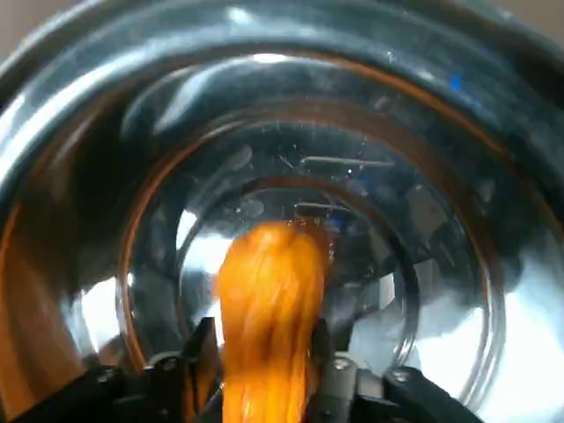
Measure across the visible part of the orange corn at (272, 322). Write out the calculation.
True span ≈ 3.8 cm
Edge pixels: (221, 322), (316, 322)
Span in pixels = 316 − 221 = 95 px
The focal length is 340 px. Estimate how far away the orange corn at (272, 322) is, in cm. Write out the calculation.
Distance from the camera = focal length × true span / span in pixels = 340 × 3.8 / 95 = 13.6 cm
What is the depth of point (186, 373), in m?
0.10
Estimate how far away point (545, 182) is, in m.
0.14
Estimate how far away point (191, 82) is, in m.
0.16
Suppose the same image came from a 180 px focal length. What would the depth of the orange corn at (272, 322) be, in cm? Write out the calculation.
Distance from the camera = focal length × true span / span in pixels = 180 × 3.8 / 95 = 7.2 cm
